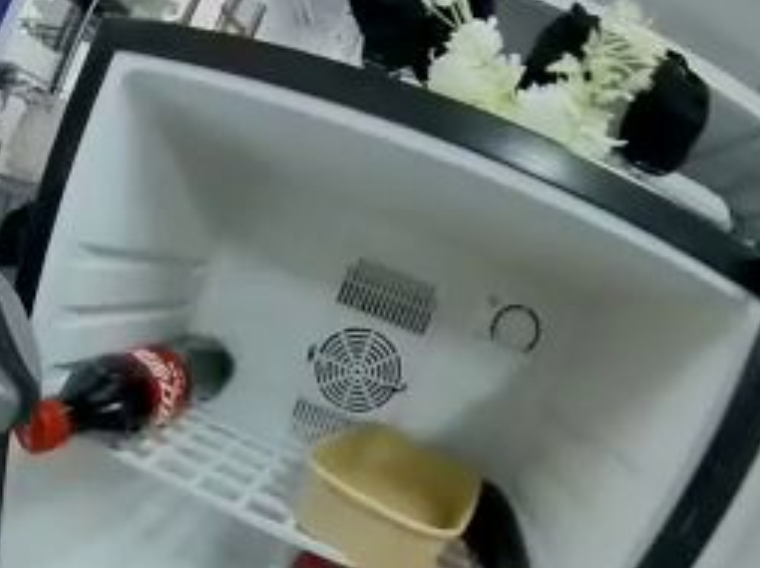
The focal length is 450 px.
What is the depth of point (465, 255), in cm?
39.9
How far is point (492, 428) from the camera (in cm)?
41.7
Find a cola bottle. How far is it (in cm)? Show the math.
Pixel: (127, 393)
Opposite edges: (113, 353), (133, 431)
Size in the image = sqrt((133 - 113)^2 + (431 - 353)^2) = 81 px
True size: about 5.3 cm
Distance = focal length * true size / size in the image = 450 * 5.3 / 81 = 29.4 cm
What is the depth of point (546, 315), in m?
0.394
